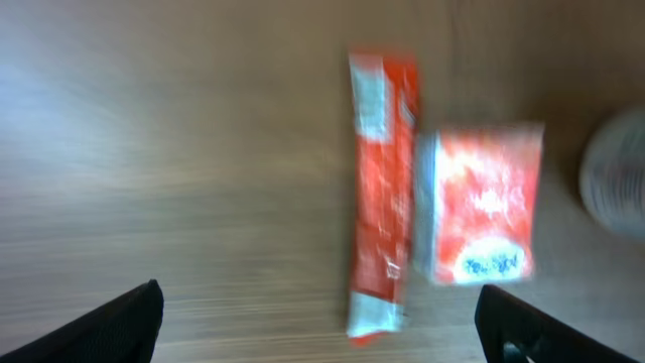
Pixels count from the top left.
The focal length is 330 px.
The remaining forward travel before the fingers are even with the red packet near column 384, row 74 is 9.5 centimeters.
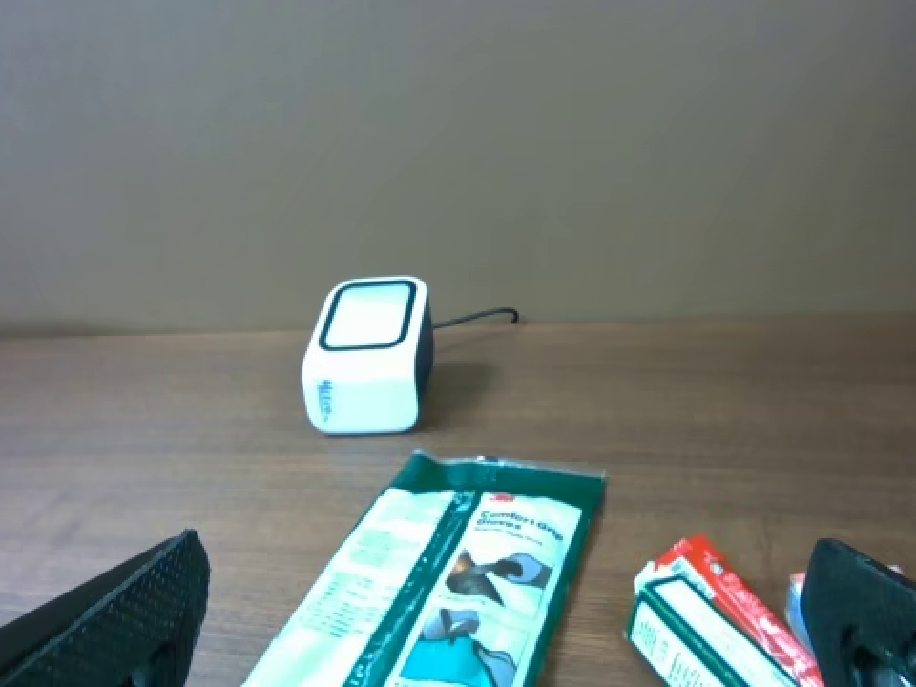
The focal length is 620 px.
The remaining forward travel before the fingers are even with the package near column 428, row 609 is 14.7 centimeters.
